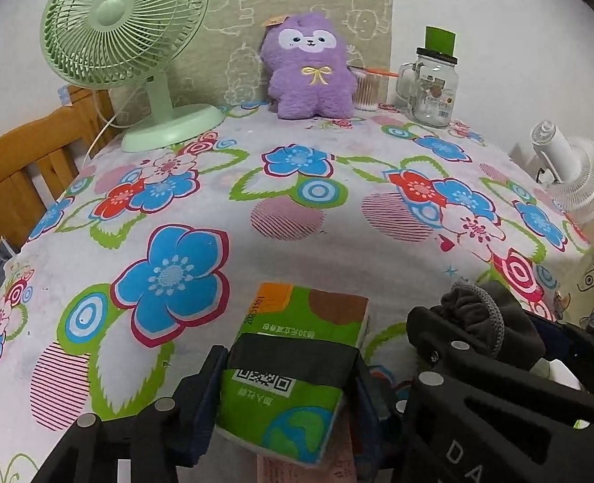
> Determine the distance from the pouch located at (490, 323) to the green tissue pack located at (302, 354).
about 8.1cm
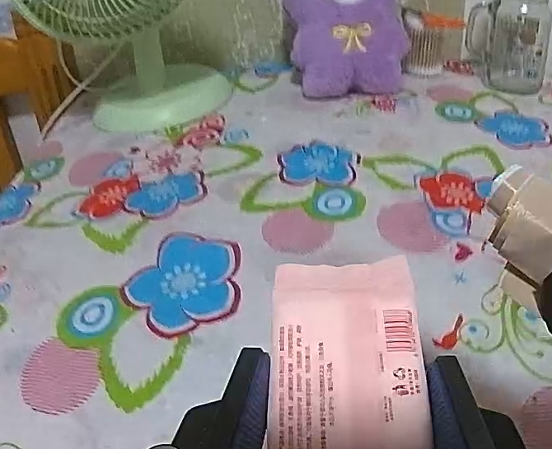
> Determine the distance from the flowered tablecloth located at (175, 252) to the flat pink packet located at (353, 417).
about 26.9cm
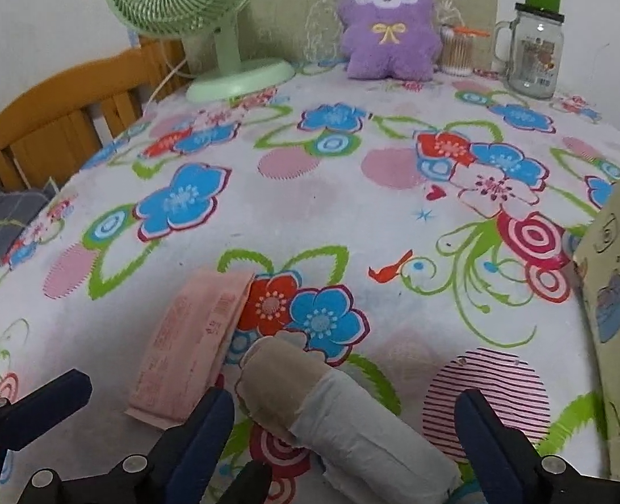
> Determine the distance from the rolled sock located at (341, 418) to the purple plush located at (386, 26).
about 46.7cm
